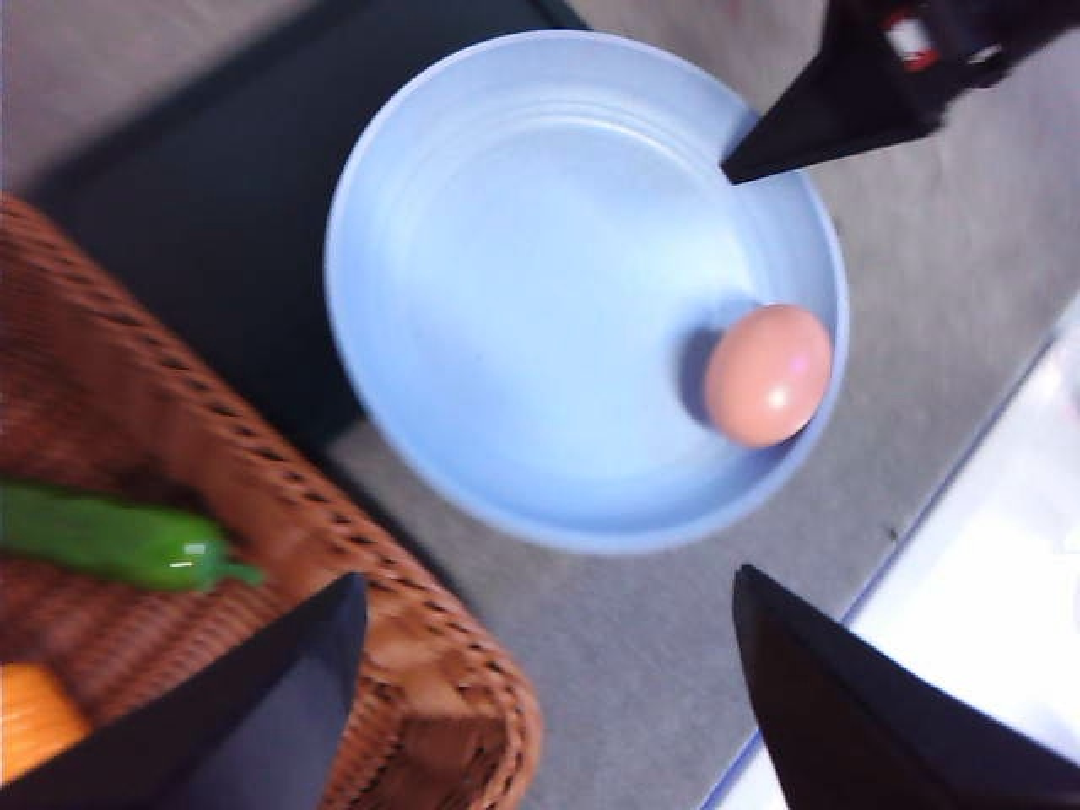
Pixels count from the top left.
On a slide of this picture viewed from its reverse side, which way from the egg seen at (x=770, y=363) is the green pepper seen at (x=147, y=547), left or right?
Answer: right
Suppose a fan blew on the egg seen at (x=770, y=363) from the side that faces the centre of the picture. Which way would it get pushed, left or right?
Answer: right
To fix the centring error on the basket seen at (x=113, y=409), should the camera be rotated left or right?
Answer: left
